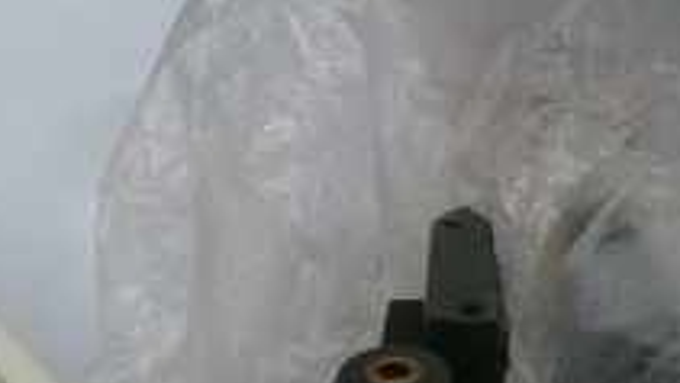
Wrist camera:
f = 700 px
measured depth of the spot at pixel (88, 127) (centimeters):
29
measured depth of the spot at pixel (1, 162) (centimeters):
27
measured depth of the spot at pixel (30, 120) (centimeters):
29
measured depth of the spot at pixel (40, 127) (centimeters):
29
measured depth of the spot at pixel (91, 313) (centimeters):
22
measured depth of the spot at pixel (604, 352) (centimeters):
7
